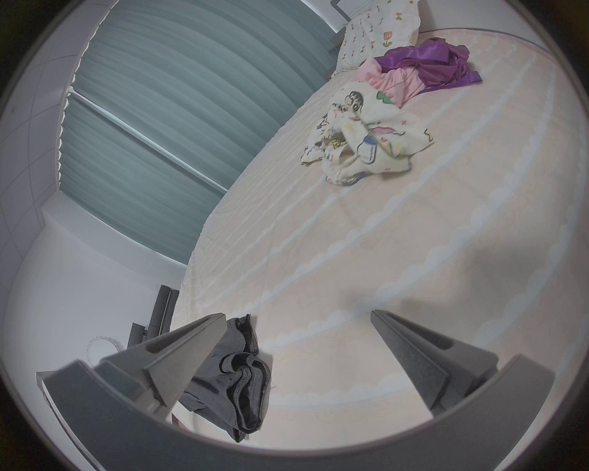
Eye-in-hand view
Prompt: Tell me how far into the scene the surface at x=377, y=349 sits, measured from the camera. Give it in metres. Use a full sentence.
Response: The estimated depth of the surface at x=377, y=349 from the camera is 0.110 m.

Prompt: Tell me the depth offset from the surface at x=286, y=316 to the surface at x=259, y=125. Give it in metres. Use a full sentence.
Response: In this image, the surface at x=259, y=125 is behind the surface at x=286, y=316 by roughly 1.003 m.

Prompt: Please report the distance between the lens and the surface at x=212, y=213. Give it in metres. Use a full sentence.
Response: Measured from the camera, the surface at x=212, y=213 is 1.295 m away.

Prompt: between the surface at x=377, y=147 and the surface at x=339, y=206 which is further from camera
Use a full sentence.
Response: Of the pair the surface at x=377, y=147 and the surface at x=339, y=206, the one farther out is the surface at x=339, y=206.

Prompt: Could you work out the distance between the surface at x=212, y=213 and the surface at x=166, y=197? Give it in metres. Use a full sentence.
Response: In the real scene, the surface at x=212, y=213 and the surface at x=166, y=197 are separated by 0.776 m, point to point.

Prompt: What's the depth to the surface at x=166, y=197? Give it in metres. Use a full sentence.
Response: The surface at x=166, y=197 is at a depth of 1.471 m.

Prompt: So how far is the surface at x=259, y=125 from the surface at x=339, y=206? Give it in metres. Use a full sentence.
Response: The estimated distance from the surface at x=339, y=206 to the surface at x=259, y=125 is 1.389 m.

